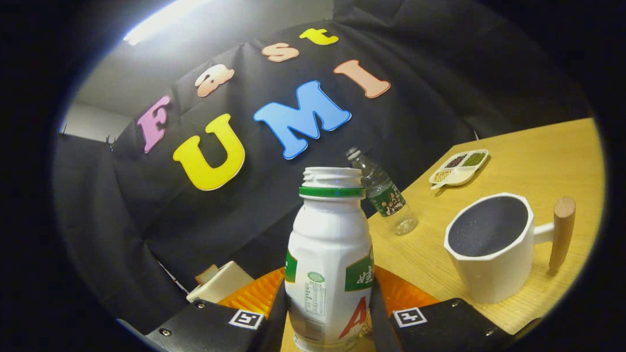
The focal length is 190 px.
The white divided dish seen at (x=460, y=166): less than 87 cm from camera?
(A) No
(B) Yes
(B) Yes
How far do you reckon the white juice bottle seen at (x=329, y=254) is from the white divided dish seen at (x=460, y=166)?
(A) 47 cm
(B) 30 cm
(A) 47 cm
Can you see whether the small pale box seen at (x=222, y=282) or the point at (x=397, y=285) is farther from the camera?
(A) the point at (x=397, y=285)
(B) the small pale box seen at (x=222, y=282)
(B) the small pale box seen at (x=222, y=282)
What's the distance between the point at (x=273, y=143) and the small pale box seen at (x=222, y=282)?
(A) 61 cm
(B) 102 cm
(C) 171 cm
(A) 61 cm
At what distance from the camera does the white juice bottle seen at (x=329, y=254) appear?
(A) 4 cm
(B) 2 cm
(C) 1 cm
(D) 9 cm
(D) 9 cm
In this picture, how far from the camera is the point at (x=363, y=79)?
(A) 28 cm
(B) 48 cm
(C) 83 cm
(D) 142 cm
(C) 83 cm
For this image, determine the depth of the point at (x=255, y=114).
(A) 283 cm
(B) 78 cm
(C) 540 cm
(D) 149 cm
(B) 78 cm
